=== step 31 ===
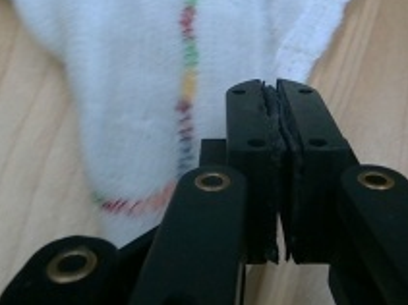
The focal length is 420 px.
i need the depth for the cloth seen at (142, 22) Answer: 13 centimeters
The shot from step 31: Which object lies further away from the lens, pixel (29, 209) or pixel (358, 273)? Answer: Pixel (29, 209)
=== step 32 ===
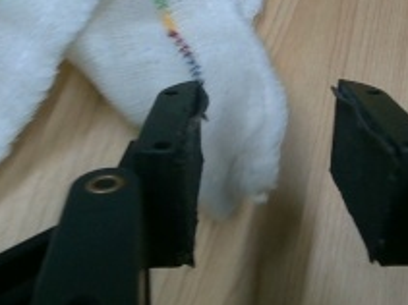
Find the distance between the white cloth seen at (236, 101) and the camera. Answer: 12 centimeters
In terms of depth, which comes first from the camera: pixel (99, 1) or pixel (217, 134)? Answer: Pixel (217, 134)
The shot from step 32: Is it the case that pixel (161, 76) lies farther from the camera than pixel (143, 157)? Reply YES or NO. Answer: YES
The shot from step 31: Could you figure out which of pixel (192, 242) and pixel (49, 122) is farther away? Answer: Pixel (49, 122)
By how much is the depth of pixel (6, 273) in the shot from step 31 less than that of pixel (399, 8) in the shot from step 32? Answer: 3 centimeters
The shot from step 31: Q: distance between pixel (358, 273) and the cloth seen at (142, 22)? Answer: 9 centimeters
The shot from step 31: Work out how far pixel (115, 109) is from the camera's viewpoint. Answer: 12 centimeters
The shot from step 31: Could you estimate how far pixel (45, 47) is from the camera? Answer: 14 centimeters
